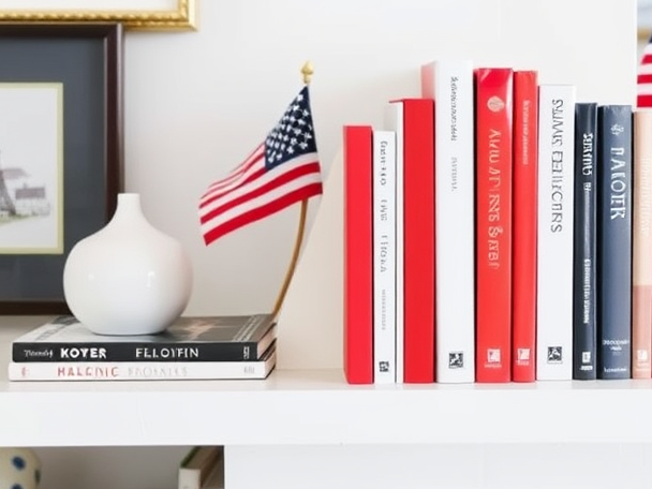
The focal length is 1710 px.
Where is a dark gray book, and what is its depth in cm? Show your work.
Pixel: (613, 242)
Opposite edges: (613, 376), (617, 105)
Span in the image = √((617 − 613)² + (376 − 105)²) = 271 px
Real span ≈ 21.5 cm
Distance = focal length × real span ÷ span in the image = 1710 × 21.5 ÷ 271 = 135.7 cm
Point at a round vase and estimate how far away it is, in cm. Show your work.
Pixel: (128, 275)
Opposite edges: (93, 331), (154, 227)
Span in the image = √((154 − 93)² + (331 − 227)²) = 121 px
Real span ≈ 9.7 cm
Distance = focal length × real span ÷ span in the image = 1710 × 9.7 ÷ 121 = 137.1 cm
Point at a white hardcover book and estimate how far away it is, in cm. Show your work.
Pixel: (453, 217)
Opposite edges: (446, 60), (456, 380)
Span in the image = √((456 − 446)² + (380 − 60)²) = 320 px
Real span ≈ 25.0 cm
Distance = focal length × real span ÷ span in the image = 1710 × 25.0 ÷ 320 = 133.6 cm
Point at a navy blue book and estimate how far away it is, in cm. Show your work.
Pixel: (586, 243)
Opposite edges: (582, 381), (586, 100)
Span in the image = √((586 − 582)² + (381 − 100)²) = 281 px
Real span ≈ 22.2 cm
Distance = focal length × real span ÷ span in the image = 1710 × 22.2 ÷ 281 = 135.1 cm
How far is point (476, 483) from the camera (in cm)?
146.6
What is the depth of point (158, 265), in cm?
138.4
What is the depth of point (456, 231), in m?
1.337
